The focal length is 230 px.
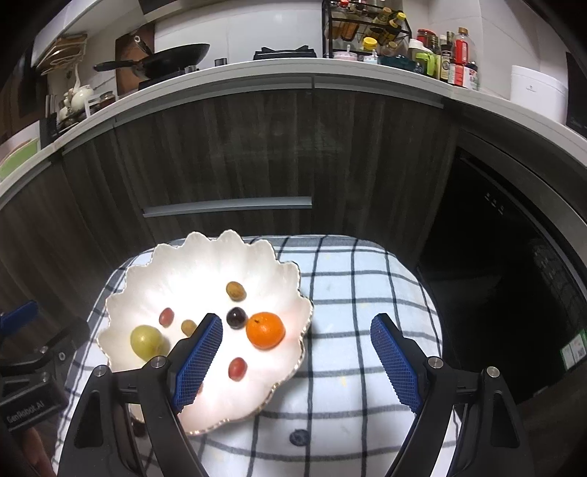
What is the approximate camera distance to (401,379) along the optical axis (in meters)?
0.073

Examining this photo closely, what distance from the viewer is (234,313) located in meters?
0.276

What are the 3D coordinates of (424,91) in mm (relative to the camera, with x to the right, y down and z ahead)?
(325, -415, 396)

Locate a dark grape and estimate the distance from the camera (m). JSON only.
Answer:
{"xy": [236, 317], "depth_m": 0.275}

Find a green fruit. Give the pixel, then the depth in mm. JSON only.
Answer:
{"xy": [146, 341], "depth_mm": 218}

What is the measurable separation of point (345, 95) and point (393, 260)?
1.301ft

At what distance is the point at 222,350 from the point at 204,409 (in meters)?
0.084

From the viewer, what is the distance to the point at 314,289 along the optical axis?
338 millimetres

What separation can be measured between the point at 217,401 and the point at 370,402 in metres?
0.175

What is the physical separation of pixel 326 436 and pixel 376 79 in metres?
0.667

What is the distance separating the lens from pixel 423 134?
0.483 meters

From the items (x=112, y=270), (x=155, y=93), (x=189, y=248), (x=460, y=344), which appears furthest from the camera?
(x=112, y=270)

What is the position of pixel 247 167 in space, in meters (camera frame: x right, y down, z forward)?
(-0.134, -0.233, 0.572)

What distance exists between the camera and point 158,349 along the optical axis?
228 millimetres

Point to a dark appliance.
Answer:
(514, 294)

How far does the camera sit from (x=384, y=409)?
0.198 metres

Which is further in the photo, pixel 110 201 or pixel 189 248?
pixel 110 201

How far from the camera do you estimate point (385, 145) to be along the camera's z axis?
516 millimetres

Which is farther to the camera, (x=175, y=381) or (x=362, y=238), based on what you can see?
(x=362, y=238)

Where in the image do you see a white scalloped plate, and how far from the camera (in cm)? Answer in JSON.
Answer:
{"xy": [206, 244], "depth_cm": 33.7}

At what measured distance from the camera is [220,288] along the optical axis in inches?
13.06
